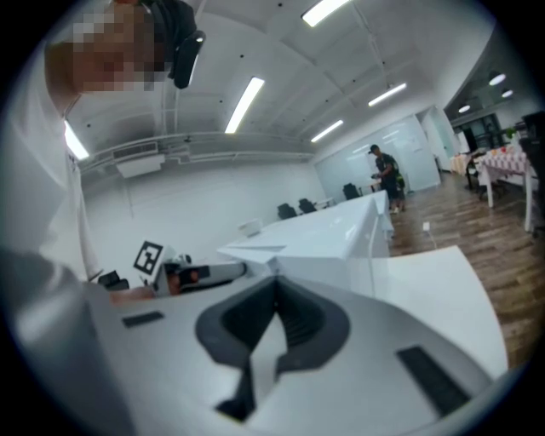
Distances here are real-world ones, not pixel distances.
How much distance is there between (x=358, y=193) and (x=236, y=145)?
14.570ft

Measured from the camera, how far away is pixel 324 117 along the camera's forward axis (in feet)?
12.646

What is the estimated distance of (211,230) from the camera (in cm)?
285.0

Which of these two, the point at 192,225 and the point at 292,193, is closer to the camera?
the point at 192,225

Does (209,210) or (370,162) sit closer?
(209,210)

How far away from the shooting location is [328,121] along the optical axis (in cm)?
414.5

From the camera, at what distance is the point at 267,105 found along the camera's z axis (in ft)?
9.243

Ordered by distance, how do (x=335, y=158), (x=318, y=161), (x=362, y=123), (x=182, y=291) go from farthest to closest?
(x=318, y=161)
(x=335, y=158)
(x=362, y=123)
(x=182, y=291)

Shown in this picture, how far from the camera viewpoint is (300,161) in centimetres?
526.9

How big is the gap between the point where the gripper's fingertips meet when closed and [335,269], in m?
0.067

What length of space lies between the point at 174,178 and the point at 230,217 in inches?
67.15

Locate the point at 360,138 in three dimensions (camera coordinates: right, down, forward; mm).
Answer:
(3091, -2767, 3723)

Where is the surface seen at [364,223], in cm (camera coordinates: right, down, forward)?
(13.3, 1.3, 16.9)

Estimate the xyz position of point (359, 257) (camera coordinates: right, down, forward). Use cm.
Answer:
(9.9, 5.0, 12.9)

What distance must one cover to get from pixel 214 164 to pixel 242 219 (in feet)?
5.624

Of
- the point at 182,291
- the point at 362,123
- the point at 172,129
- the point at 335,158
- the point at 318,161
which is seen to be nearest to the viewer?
the point at 182,291

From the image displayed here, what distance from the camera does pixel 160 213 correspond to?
228.7 centimetres

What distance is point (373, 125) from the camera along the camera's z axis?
3.239 metres

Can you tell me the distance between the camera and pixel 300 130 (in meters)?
4.410

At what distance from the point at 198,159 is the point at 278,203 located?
254.8 centimetres

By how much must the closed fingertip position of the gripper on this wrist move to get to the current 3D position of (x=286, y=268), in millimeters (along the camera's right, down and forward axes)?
(23, 21, 61)

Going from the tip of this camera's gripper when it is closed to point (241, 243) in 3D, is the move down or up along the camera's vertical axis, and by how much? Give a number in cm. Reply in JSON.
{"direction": "down", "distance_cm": 3.6}

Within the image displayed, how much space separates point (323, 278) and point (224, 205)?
3324mm

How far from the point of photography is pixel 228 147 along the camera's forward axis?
3.176 meters

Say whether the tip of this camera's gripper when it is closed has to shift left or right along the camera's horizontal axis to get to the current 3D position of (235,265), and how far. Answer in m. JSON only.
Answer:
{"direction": "left", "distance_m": 0.060}

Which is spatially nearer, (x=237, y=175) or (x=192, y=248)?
(x=192, y=248)

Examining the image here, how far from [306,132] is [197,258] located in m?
5.683
